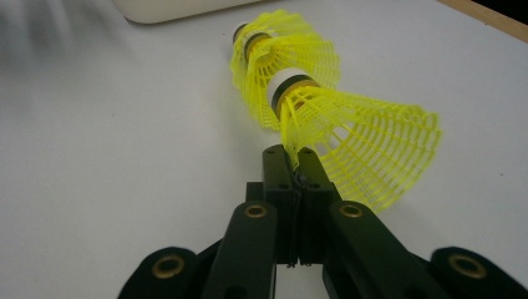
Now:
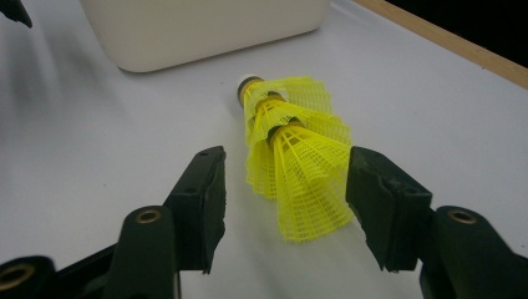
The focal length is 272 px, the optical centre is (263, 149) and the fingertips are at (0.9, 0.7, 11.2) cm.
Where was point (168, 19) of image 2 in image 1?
out of view
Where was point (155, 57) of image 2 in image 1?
[160, 8]
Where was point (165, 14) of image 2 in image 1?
out of view
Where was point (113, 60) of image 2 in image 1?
[122, 11]
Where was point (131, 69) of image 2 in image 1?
[138, 20]
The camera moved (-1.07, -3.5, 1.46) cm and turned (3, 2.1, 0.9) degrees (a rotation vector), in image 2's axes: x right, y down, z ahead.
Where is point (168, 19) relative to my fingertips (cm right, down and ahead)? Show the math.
In image 1: out of view, so can't triangulate
Depth by eye: about 21.8 cm
Right of the camera = (x - centre x) * depth / focal length = (168 - 263) * 21.8 / 272 = -7.6 cm
Down from the camera = (y - centre y) * depth / focal length = (19 - 149) * 21.8 / 272 = -10.4 cm
Offset = (right, down, depth) - fingertips = (-7.6, -10.4, 21.8) - (0.9, 0.7, 11.2) = (-8.5, -11.1, 10.6) cm
Is that point where the fingertips would close? no
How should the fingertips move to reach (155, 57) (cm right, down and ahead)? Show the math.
In image 1: (160, 8)
Lens distortion: small
Corrected for the turn = (160, 8) rotated by (-3, -2.1, -0.9) degrees = (149, 25)
Parallax in y = 25 - 57 = -32 px
Pixels from centre = 25 - 149 = -124 px
Depth = (focal length * move down - pixels from centre * move ahead) / parallax = (272 * (-3.5) - (-124) * 1.46) / (-32) = (-952 - (-181.04)) / (-32) = -770.96 / (-32) = 24.1 cm
Right of the camera = (x - centre x) * depth / focal length = (155 - 263) * 24.1 / 272 = -9.6 cm
Down from the camera = (y - centre y) * depth / focal length = (57 - 149) * 24.1 / 272 = -8.2 cm
Offset = (right, down, depth) - fingertips = (-9.6, -8.2, 24.1) - (0.9, 0.7, 11.2) = (-10.5, -8.9, 12.9) cm
Is that point where the fingertips would close? no
